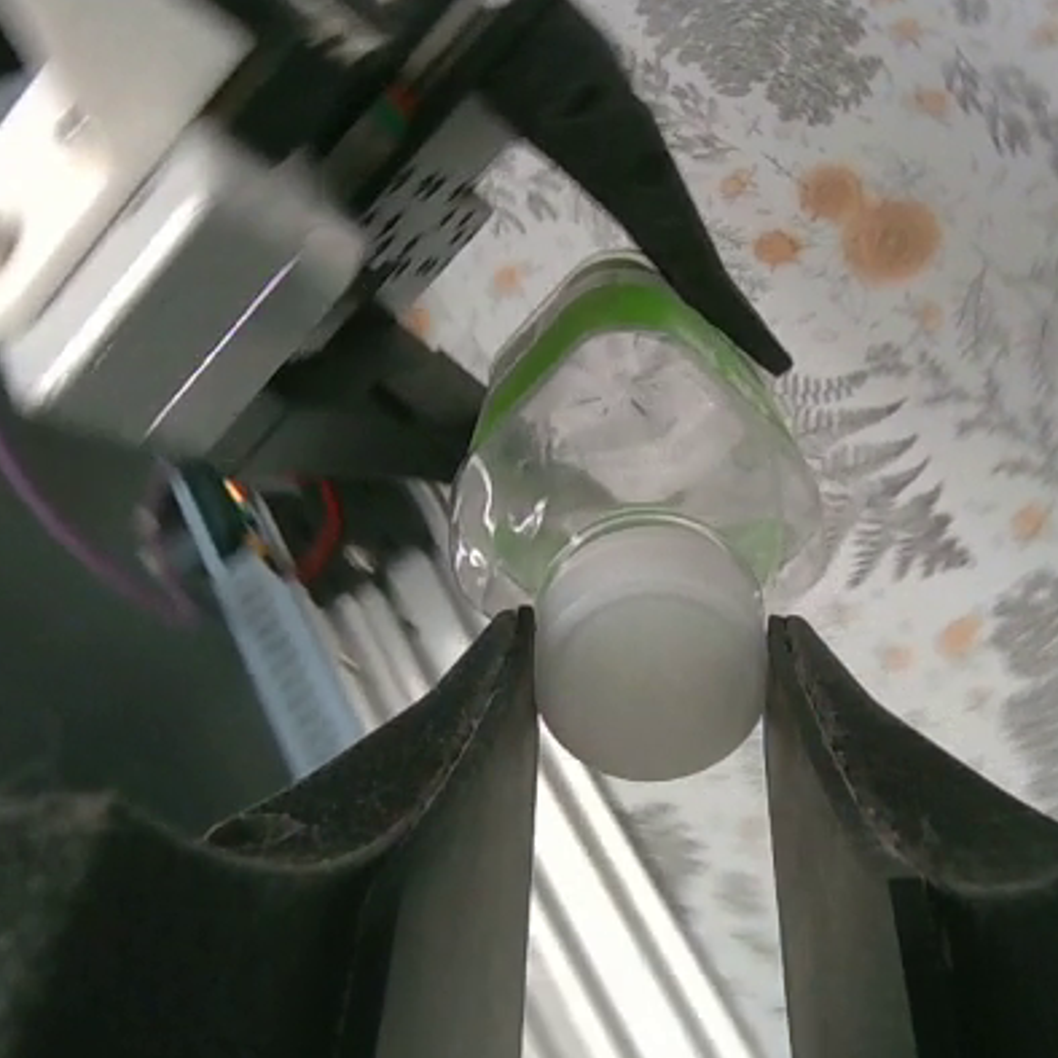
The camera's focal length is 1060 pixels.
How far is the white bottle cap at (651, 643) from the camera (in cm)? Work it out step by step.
True size ≈ 3.6 cm
Edges: (651, 519), (651, 780)
Size in the image = 780 − 519 = 261 px
Distance = focal length × true size / size in the image = 1060 × 3.6 / 261 = 14.6 cm
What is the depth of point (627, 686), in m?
0.141
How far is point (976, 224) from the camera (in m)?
0.500
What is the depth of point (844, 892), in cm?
8.4
